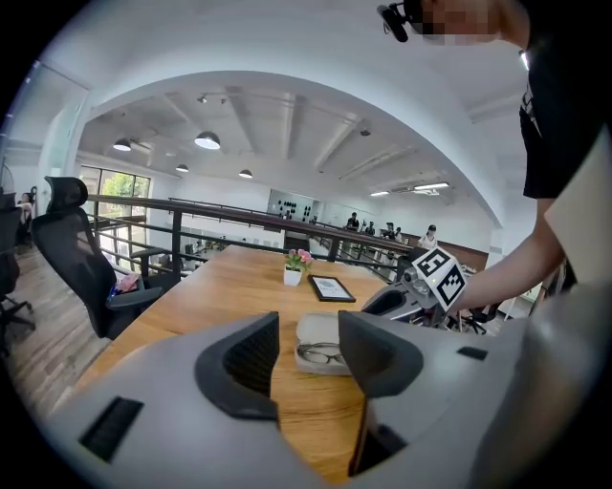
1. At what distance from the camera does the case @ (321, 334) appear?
0.29 meters
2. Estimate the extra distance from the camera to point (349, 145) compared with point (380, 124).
2.66 meters
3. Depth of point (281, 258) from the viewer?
0.87 meters
